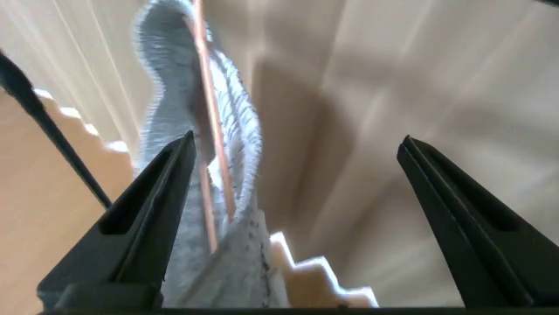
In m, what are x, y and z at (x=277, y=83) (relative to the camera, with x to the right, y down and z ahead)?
(-0.002, -0.142, 0.532)

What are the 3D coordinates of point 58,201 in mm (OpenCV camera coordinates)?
(-876, 169, 1108)

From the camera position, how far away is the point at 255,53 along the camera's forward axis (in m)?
0.49

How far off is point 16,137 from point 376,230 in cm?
153.6

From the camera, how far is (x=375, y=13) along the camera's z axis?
1.241 ft

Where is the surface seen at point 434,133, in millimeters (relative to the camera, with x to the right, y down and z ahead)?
(259, -43, 465)

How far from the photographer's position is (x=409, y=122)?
480mm

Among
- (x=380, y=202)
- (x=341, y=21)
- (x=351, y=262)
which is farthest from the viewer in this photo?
(x=351, y=262)

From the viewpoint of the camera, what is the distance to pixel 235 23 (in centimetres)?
46.0

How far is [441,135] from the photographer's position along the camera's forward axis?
45.9 centimetres

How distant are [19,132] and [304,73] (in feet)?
4.68

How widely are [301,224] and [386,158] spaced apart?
46.9cm

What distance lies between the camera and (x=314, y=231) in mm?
938

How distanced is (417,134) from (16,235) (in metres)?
1.36

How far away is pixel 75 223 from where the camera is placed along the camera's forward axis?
107.1 cm

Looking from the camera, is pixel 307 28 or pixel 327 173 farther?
pixel 327 173

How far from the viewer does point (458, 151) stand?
0.46 metres

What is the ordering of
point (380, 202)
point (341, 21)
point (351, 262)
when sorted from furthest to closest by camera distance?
point (351, 262), point (380, 202), point (341, 21)

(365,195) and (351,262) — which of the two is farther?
(351,262)

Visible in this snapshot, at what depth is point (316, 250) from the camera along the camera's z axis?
104.3 cm

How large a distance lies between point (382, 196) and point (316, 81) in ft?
1.04

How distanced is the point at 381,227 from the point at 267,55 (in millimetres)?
526

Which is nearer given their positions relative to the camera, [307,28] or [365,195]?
[307,28]
